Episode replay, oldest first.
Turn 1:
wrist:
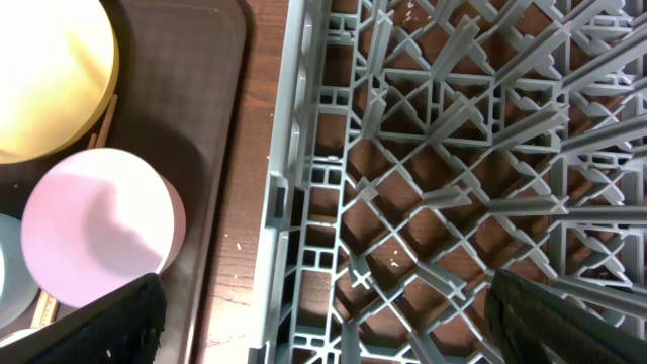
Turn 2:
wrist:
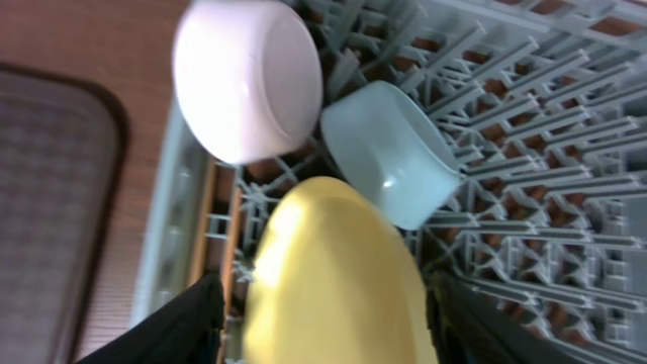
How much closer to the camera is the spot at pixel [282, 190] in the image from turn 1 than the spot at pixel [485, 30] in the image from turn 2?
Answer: 132 mm
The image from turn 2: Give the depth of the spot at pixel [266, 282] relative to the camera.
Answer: 256 mm
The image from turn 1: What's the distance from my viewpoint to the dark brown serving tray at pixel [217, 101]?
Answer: 298 mm
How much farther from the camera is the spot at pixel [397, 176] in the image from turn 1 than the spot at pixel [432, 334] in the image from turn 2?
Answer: 186 mm
